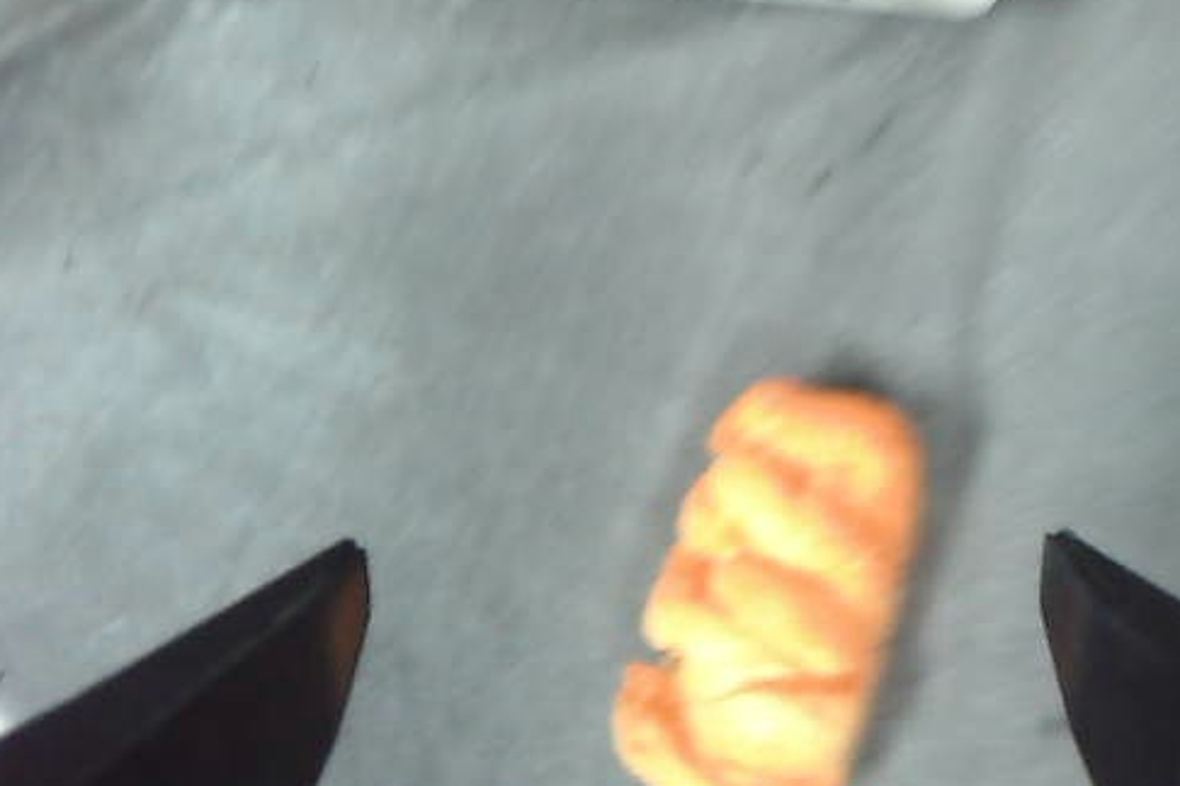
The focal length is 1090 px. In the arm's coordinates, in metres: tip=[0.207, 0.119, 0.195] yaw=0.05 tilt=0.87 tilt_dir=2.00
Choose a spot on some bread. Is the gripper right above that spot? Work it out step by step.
Bread: pixel (775, 602)
Going straight down, the gripper lands at: (986, 696)
Gap right in the picture ≈ -0.038 m
Gap up in the picture ≈ 0.017 m
Picture right, in the arm's axes = (cos(yaw), sin(yaw)) = (cos(0.05), sin(0.05)) = (0.999, 0.050)
Picture up, in the arm's axes = (-sin(yaw), cos(yaw)) = (-0.050, 0.999)
Move = gap right · picture right + gap up · picture up = -0.038 · (0.999, 0.050) + 0.017 · (-0.050, 0.999) = (-0.039, 0.015) m
Target = tip + move = (0.207, 0.119) + (-0.039, 0.015) = (0.168, 0.134) m
Distance to move = √((-0.039)² + 0.015²) = 0.042 m
Lined up (within 0.02 m)? 0.042 ≥ 0.02, so no
